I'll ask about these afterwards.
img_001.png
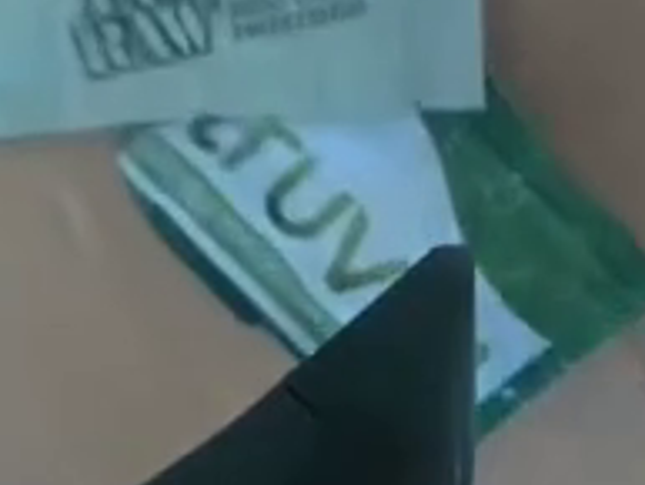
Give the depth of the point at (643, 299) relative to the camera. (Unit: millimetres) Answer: Approximately 114 millimeters
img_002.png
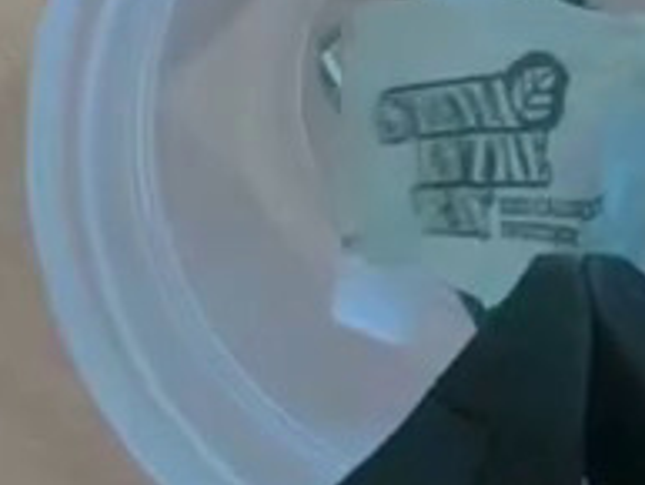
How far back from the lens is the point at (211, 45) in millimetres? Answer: Approximately 158 millimeters
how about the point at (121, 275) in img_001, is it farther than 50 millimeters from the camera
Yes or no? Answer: Yes
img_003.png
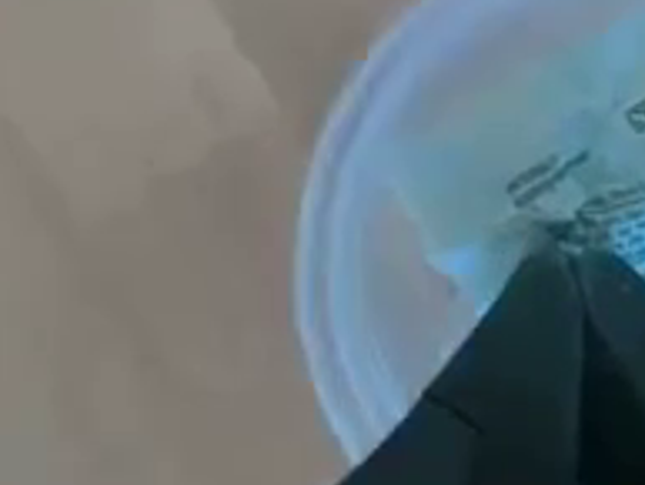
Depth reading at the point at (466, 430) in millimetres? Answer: Approximately 68 millimeters
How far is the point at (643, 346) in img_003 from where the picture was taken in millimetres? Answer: Approximately 80 millimeters
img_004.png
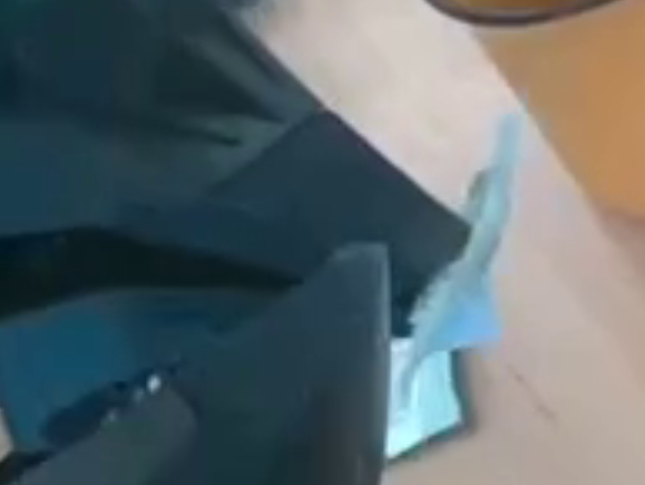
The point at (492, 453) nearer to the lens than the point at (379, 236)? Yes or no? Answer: No
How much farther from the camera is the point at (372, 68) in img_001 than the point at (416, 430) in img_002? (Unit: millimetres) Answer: 43 millimeters
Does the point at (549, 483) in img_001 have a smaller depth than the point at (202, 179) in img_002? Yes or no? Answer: Yes
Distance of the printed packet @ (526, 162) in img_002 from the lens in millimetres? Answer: Approximately 119 millimeters
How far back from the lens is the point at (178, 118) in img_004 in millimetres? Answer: Approximately 172 millimeters
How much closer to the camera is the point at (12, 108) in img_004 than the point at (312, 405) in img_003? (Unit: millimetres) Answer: 47 millimeters
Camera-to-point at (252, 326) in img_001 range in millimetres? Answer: Approximately 122 millimeters
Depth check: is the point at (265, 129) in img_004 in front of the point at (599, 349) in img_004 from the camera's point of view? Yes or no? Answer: Yes
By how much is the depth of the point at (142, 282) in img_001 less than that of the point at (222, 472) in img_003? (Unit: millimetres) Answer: 95 millimeters
